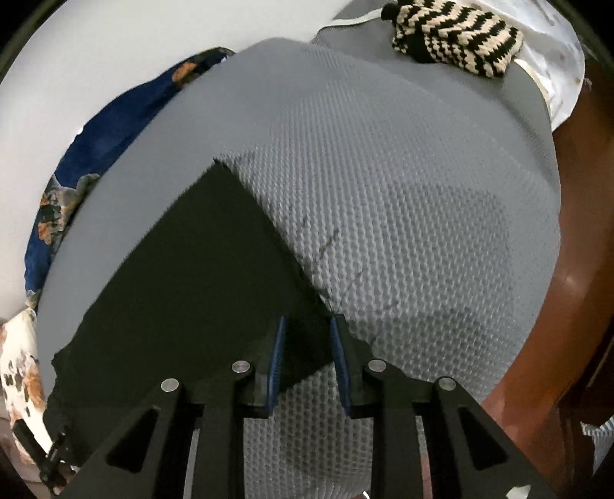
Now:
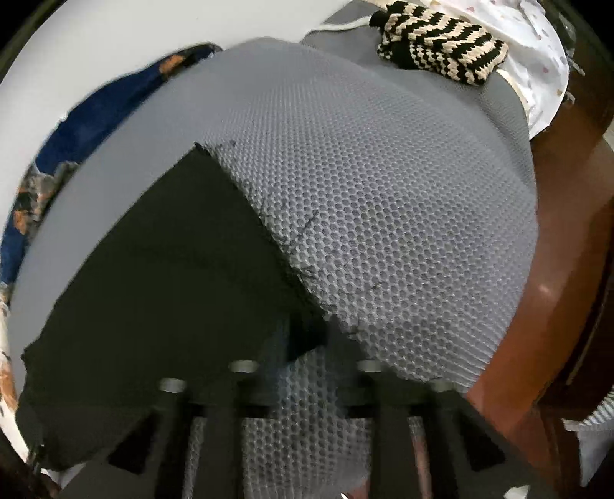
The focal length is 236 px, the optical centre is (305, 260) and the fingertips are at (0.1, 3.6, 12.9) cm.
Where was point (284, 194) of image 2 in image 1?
[304, 212]
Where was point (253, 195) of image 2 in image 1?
[274, 213]
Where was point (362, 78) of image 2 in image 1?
[377, 77]
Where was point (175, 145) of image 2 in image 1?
[194, 160]
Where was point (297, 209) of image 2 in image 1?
[318, 227]
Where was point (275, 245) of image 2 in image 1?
[296, 264]
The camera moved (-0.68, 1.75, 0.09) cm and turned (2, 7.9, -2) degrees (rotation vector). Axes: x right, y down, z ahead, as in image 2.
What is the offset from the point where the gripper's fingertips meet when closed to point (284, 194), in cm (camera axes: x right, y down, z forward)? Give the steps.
Match in image 1: (304, 212)
Lens distortion: small
Corrected for the turn = (304, 212) rotated by (-2, -7.9, 2) degrees = (273, 220)
Shift in y = 220 - 194 = 26 px
Pixels from centre = 220 - 260 = -40 px
Depth = (focal length × move down - pixels from centre × move ahead) / shift = (236 × 1.75 - (-40) × 0.09) / 26 = (413 - (-3.6)) / 26 = 416.6 / 26 = 16.0 cm
Right of the camera = (x - centre x) × depth / focal length = (284 - 305) × 16.0 / 236 = -1.4 cm
Down from the camera = (y - centre y) × depth / focal length = (194 - 260) × 16.0 / 236 = -4.5 cm
From the fingertips = (right, down, depth) - fingertips = (-1.4, -4.5, 16.0) - (0.1, 3.6, 12.9) = (-1.5, -8.1, 3.1) cm
Would the fingertips close on that exact spot? no
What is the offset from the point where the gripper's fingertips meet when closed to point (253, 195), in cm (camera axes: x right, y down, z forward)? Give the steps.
Match in image 1: (274, 213)
Lens distortion: small
Corrected for the turn = (274, 213) rotated by (-2, -7.9, 2) degrees = (242, 219)
Shift in y = 219 - 195 = 24 px
Pixels from centre = 219 - 260 = -41 px
Depth = (focal length × move down - pixels from centre × move ahead) / shift = (236 × 1.75 - (-41) × 0.09) / 24 = (413 - (-3.69)) / 24 = 416.69 / 24 = 17.4 cm
Right of the camera ≈ -4.0 cm
Down from the camera ≈ -5.0 cm
From the fingertips = (right, down, depth) - fingertips = (-4.0, -5.0, 17.4) - (0.1, 3.6, 12.9) = (-4.1, -8.6, 4.5) cm
Would the fingertips close on that exact spot? no
